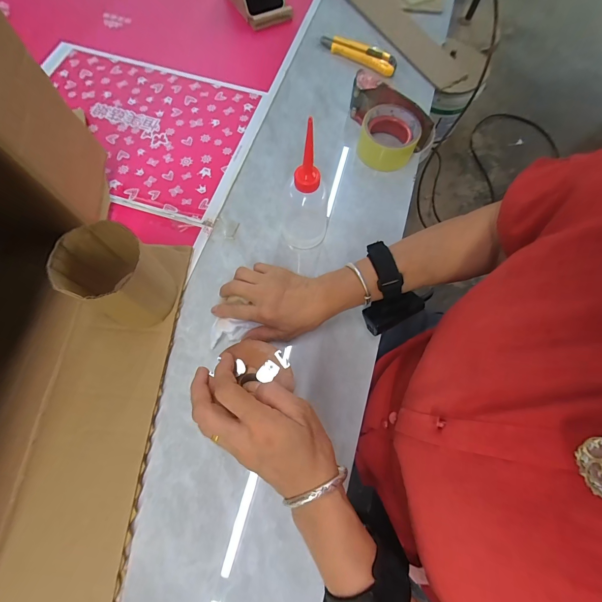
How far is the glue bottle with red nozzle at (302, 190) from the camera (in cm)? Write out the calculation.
Edge pixels: (309, 117), (309, 249)
Physical size parallel to the image plane: about 16.3 cm
Size in the image = 249 - 117 = 132 px
Focal length: about 310 px
Depth = focal length * physical size / size in the image = 310 * 16.3 / 132 = 38.3 cm
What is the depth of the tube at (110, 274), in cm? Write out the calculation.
Edge pixels: (52, 249), (180, 296)
Physical size parallel to the image plane: about 15.5 cm
Size in the image = sqrt((180 - 52)^2 + (296 - 249)^2) = 136 px
Depth = focal length * physical size / size in the image = 310 * 15.5 / 136 = 35.3 cm
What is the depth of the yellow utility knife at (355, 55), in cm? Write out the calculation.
Edge pixels: (322, 36), (395, 69)
Physical size parallel to the image plane: about 14.9 cm
Size in the image = sqrt((395 - 322)^2 + (69 - 36)^2) = 80 px
Depth = focal length * physical size / size in the image = 310 * 14.9 / 80 = 57.7 cm
